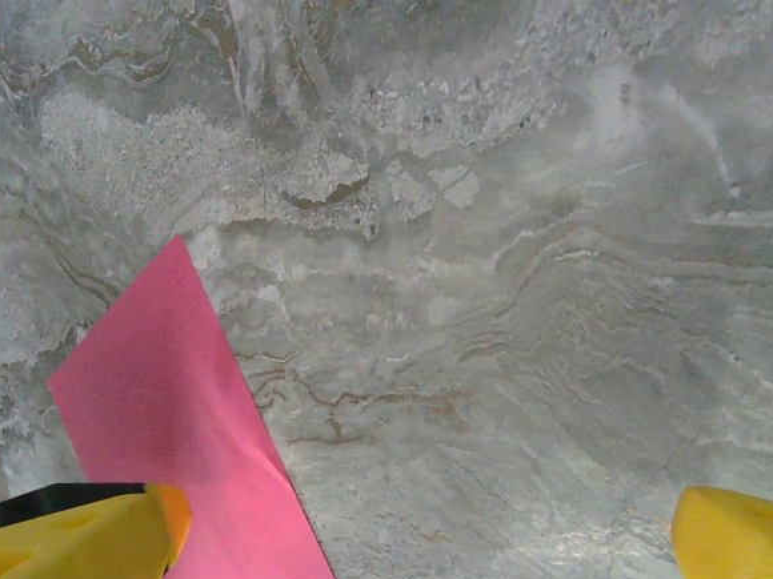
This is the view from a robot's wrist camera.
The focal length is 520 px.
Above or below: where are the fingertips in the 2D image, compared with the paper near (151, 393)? In the 2D image, the fingertips are below the paper near (151, 393).
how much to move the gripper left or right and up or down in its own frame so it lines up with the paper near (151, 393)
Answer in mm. Move 137 mm to the left and 77 mm down.
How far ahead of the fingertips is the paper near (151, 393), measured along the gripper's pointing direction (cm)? 15.8 cm in the pointing direction.
